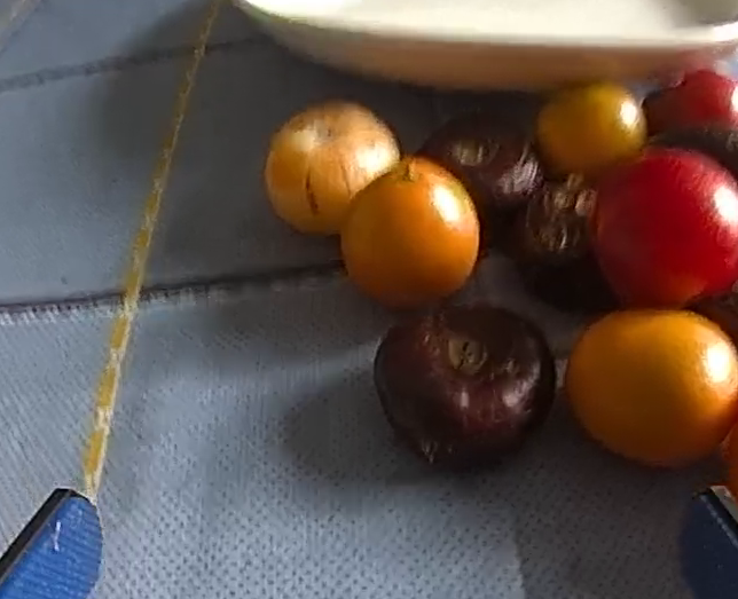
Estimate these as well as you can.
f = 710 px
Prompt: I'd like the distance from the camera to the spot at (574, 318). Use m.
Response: 0.187 m or so.

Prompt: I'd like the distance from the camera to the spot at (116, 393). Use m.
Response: 0.183 m or so.

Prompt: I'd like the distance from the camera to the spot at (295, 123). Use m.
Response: 0.212 m or so.

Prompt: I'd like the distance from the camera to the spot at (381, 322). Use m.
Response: 0.193 m or so.

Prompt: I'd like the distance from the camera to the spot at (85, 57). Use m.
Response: 0.339 m or so.

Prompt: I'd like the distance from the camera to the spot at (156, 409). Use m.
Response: 0.179 m or so.

